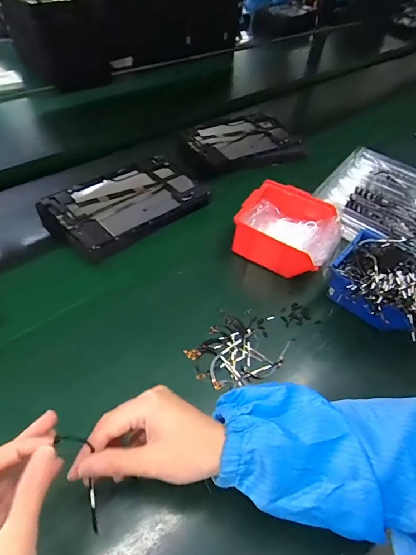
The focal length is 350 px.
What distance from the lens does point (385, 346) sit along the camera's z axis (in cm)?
42.9

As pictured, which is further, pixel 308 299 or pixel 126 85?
pixel 126 85

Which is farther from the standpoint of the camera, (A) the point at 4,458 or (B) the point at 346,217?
(B) the point at 346,217

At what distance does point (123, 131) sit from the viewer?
103.0cm

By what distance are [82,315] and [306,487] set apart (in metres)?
0.310

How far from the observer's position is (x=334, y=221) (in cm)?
49.5

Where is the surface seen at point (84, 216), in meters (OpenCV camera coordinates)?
(-0.187, -0.091, 0.523)

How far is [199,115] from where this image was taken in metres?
1.167

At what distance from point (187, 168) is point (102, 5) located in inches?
20.00

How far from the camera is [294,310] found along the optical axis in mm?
473

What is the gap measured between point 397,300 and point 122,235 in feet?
1.219

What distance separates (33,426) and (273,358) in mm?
267

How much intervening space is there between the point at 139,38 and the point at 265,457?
1052 mm

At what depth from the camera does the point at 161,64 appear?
100.8 centimetres

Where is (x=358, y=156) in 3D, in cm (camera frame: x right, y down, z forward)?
(28.1, -22.6, 64.8)

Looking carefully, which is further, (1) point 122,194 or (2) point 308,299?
(1) point 122,194

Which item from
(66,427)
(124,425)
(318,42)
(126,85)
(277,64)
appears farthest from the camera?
(277,64)

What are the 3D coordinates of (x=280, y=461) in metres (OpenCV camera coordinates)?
(0.054, 0.136, 0.257)

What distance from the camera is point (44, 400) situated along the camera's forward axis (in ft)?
1.252

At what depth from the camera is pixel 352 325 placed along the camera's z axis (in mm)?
455

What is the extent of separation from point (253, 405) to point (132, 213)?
1.196 ft

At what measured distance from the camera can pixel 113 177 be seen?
59.6cm

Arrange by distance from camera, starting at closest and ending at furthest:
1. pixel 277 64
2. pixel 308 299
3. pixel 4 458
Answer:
pixel 4 458, pixel 308 299, pixel 277 64
